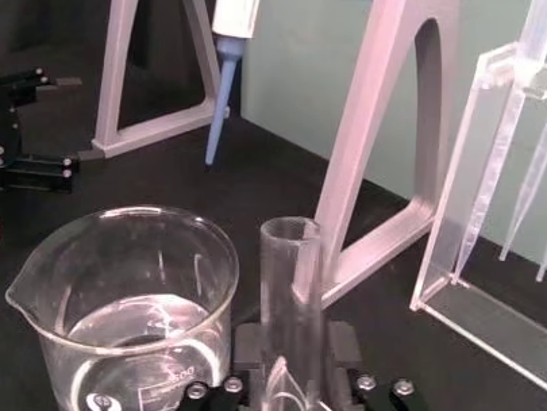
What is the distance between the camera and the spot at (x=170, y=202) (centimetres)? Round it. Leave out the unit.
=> 48
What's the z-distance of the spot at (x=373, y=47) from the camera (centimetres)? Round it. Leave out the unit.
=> 30
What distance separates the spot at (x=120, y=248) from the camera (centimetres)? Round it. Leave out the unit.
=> 28
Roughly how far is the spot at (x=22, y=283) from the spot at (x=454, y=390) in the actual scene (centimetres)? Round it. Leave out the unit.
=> 26
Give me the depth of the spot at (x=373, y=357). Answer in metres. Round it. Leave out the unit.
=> 0.36
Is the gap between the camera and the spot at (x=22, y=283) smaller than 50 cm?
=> yes
